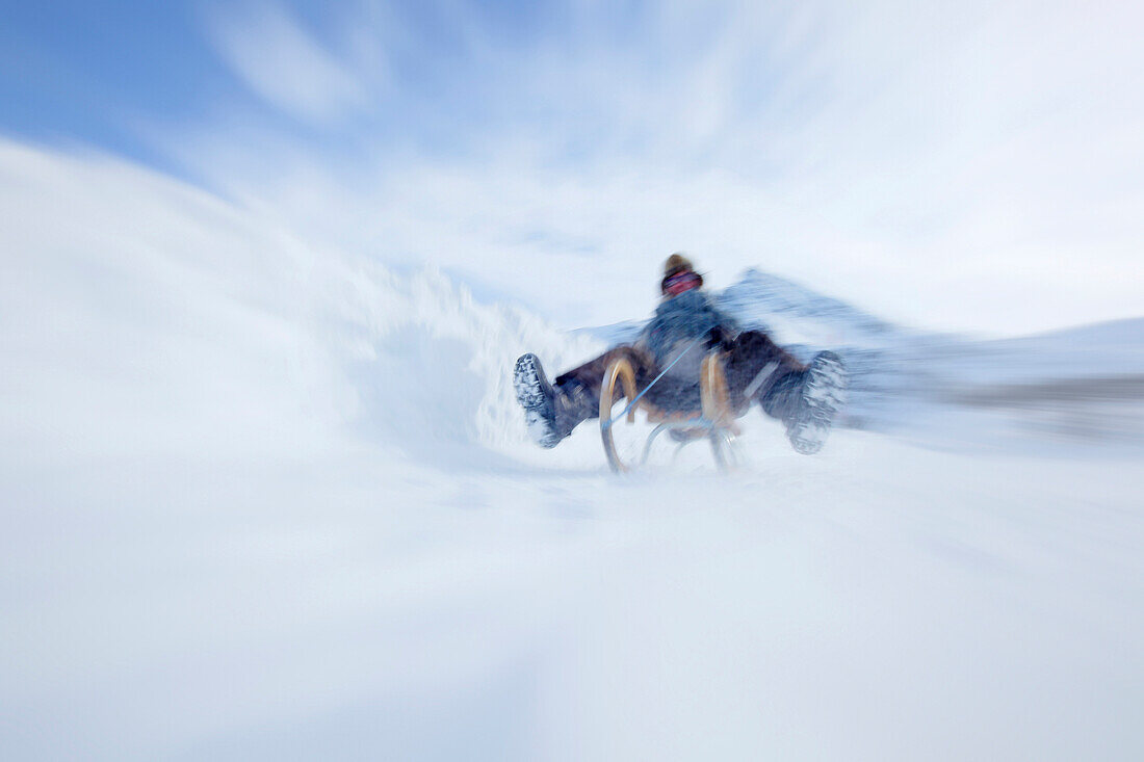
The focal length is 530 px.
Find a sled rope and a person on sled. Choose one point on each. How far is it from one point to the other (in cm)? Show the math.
Sled rope: at (654, 379), depth ~ 167.0 cm
Person on sled: at (682, 371), depth ~ 168.0 cm
Difference in the image plane ~ 9.4 cm
Depth difference = 168.0 - 167.0 = 1.0 cm
Straight-line distance = sqrt(difference in the image plane**2 + depth difference**2) = sqrt(9.4**2 + 1.0**2) = 9.5 cm
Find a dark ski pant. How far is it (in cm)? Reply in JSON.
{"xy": [739, 365], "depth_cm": 161.7}
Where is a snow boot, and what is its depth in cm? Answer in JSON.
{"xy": [816, 402], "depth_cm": 147.3}
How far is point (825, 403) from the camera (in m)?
1.472
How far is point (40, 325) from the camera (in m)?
1.271
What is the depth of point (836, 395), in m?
1.470
